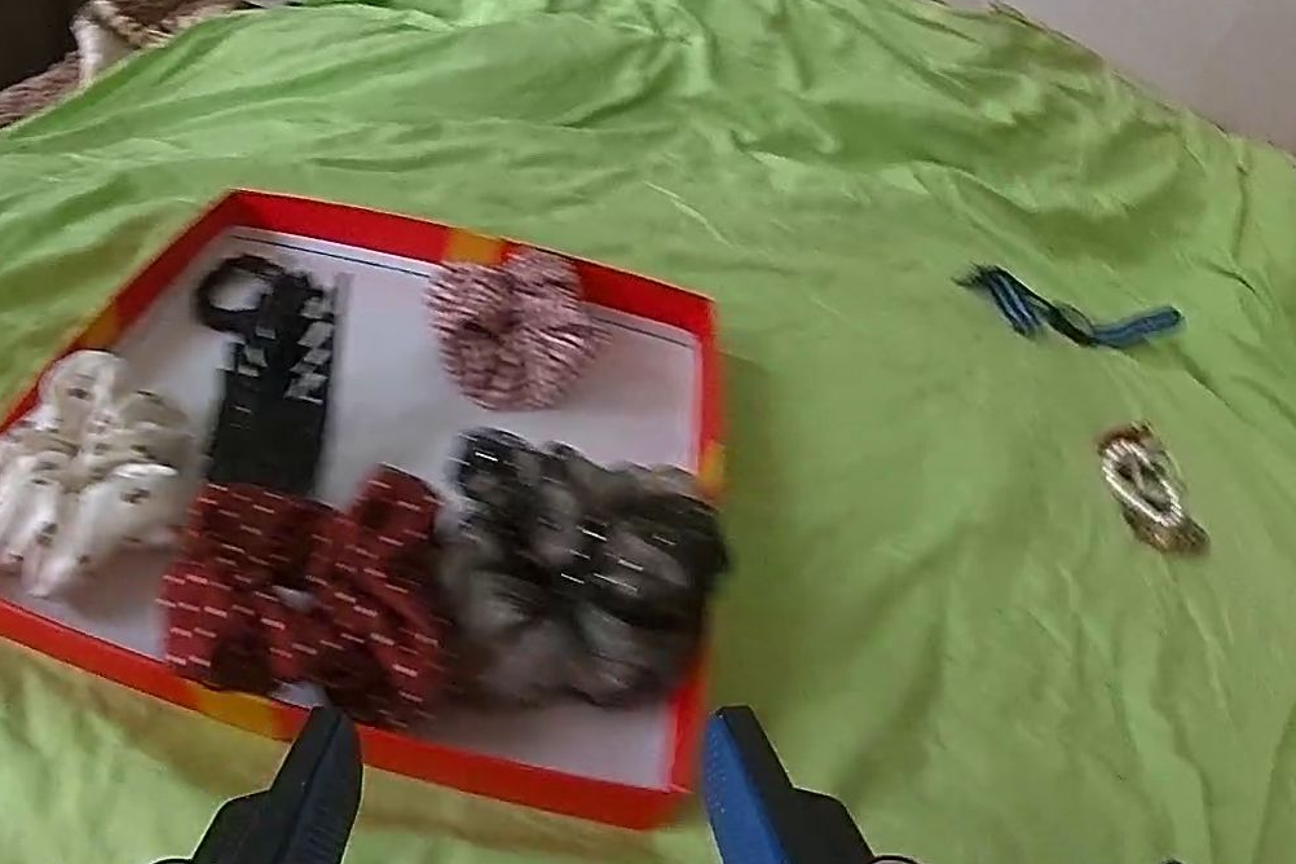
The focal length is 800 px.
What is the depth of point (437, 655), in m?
0.213
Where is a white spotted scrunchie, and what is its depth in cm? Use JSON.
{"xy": [83, 490], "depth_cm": 24.1}
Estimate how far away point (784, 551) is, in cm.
31.3
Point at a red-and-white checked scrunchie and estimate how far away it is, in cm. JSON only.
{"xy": [516, 335], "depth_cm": 33.9}
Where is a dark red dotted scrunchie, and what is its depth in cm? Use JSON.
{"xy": [309, 600], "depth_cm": 21.7}
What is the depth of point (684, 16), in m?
0.564
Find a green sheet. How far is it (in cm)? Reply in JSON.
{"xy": [865, 484], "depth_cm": 34.7}
